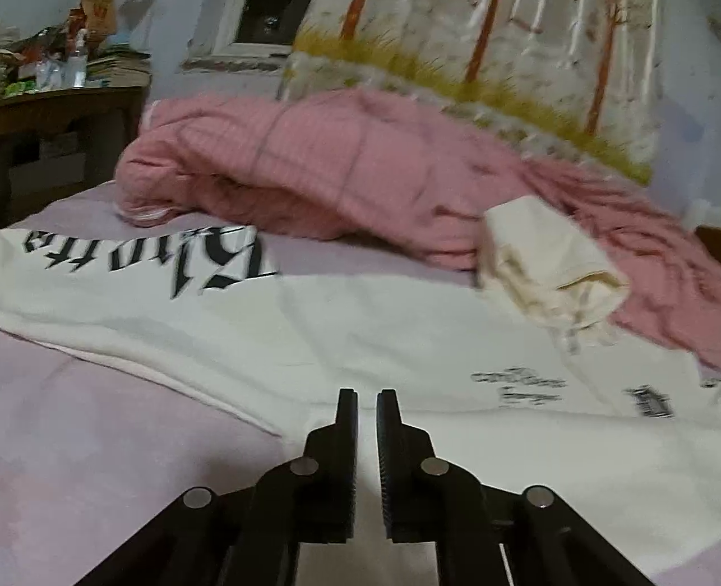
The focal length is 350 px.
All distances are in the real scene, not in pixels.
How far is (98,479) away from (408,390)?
0.702 ft

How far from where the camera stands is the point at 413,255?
0.51 meters

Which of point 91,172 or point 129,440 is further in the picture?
point 91,172

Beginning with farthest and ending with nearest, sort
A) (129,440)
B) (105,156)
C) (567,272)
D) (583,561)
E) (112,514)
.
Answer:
(105,156), (567,272), (129,440), (112,514), (583,561)

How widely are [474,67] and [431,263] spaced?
2.736ft

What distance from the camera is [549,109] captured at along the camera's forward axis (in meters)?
0.86

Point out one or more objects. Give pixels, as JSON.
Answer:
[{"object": "bed", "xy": [27, 469]}]

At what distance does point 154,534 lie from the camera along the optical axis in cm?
4.7

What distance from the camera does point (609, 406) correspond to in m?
0.29

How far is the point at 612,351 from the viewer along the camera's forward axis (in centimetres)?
39.6

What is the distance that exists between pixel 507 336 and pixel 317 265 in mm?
236

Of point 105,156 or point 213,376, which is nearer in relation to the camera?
point 213,376

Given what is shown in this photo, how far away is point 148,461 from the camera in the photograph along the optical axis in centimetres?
14.5

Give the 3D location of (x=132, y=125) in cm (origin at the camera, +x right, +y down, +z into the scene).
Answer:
(-84.6, -63.8, 96.7)

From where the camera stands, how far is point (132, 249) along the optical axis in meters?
0.30

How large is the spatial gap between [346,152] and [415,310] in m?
0.22

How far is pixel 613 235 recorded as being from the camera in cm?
60.6

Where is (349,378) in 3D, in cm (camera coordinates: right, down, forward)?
(-0.8, 5.9, 23.2)
